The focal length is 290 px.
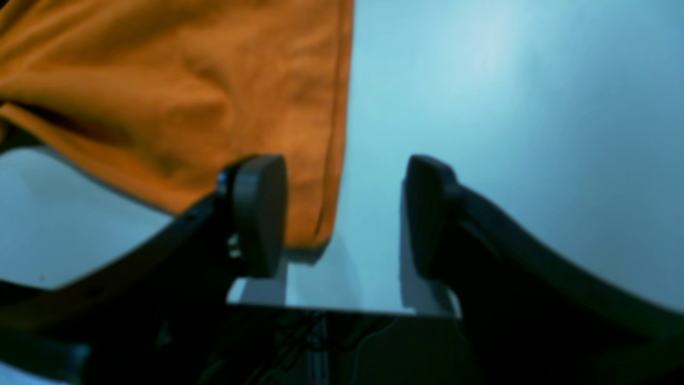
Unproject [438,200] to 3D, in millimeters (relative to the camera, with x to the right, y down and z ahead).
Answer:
(26, 2, 80)

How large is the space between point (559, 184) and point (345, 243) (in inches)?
3.61

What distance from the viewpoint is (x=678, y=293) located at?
0.349ft

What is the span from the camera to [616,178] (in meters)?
0.113

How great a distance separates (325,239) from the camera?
0.134 metres

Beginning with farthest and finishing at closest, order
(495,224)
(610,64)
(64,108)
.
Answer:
1. (64,108)
2. (610,64)
3. (495,224)

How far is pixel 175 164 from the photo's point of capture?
0.498 feet

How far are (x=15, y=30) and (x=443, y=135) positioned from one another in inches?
10.93

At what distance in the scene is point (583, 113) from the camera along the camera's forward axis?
0.383 ft

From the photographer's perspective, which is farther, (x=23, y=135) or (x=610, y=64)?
(x=23, y=135)

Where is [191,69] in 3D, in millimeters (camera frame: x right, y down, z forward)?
(-81, -67, 157)

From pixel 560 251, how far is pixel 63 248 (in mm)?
262

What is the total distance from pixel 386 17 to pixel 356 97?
0.040 meters

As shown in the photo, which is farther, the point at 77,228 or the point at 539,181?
the point at 77,228

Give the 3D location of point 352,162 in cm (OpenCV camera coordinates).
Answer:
(0.5, -1.4, 13.6)

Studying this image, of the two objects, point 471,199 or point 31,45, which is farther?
point 31,45

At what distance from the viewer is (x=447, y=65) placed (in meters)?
0.129

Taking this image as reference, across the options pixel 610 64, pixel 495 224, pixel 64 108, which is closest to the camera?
pixel 495 224

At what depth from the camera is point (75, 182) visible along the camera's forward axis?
175 millimetres

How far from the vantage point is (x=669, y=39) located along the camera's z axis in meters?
0.111

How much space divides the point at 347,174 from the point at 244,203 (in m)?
0.064

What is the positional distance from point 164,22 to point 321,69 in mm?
98

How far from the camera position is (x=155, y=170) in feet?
0.516
